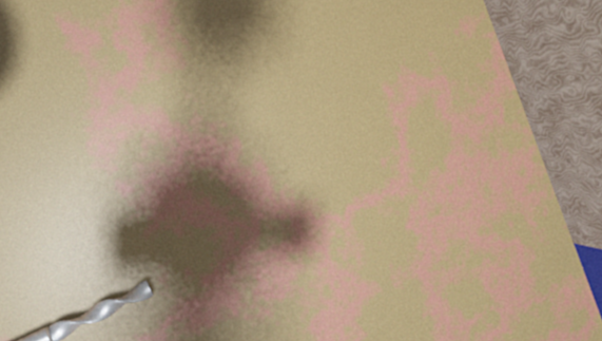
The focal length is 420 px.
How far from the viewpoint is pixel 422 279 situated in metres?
0.296

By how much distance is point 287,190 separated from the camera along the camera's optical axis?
10.27 inches

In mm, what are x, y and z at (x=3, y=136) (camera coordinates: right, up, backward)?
(-158, 18, -207)

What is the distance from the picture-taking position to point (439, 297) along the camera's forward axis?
0.988ft

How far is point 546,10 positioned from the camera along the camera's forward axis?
1.554 ft

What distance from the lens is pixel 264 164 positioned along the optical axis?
0.837 ft

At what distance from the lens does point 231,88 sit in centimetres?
24.7

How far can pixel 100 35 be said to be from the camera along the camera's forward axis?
221mm

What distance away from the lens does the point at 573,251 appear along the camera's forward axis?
339 millimetres

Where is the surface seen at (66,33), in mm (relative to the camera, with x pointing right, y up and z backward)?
(-127, 74, -216)

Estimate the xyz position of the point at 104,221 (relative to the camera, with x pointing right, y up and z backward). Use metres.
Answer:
(-0.112, -0.029, -0.225)

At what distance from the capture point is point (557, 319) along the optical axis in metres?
0.337
